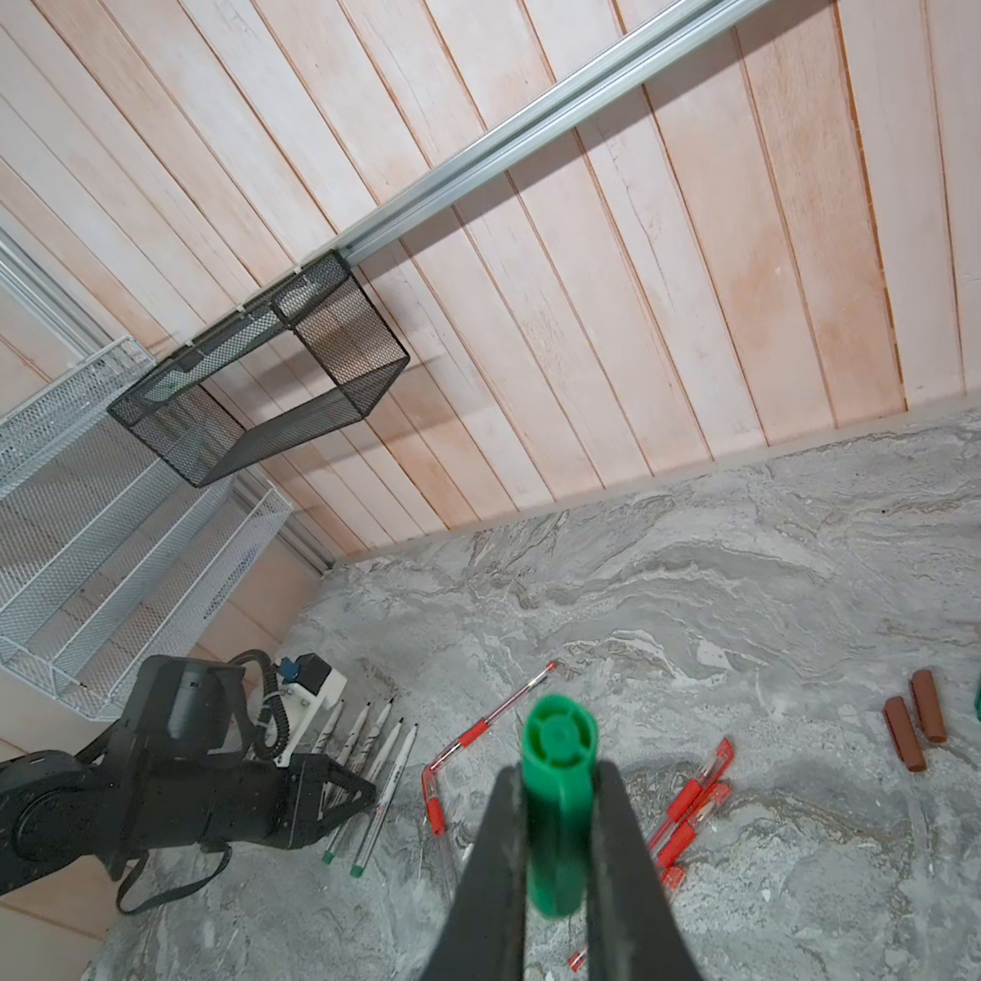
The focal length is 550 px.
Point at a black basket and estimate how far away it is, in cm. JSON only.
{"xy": [265, 398], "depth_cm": 78.7}
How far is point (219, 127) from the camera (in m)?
0.557
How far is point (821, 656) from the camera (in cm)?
41.4
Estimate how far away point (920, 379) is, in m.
0.538
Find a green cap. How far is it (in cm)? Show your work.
Position in the image: (557, 799)
Edge pixels: (546, 918), (563, 696)
Apparent span = sqrt((563 - 546)**2 + (918 - 696)**2) = 223 px
True span ~ 3.5 cm
Distance = focal length * true span / apparent span = 550 * 3.5 / 223 = 8.6 cm
